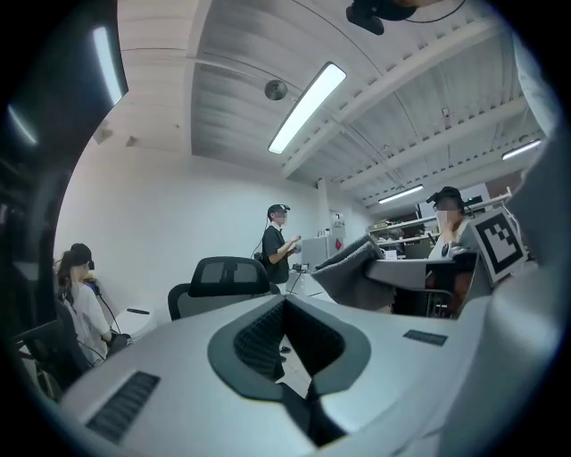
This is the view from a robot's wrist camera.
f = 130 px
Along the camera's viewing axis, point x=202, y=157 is 242 centimetres out.
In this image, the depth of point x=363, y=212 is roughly 491 centimetres.
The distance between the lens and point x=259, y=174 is 305 centimetres.
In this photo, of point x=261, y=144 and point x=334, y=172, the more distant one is point x=334, y=172.
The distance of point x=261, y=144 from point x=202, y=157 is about 130 centimetres.
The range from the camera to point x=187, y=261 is 210 centimetres.
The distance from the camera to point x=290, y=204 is 339 centimetres.
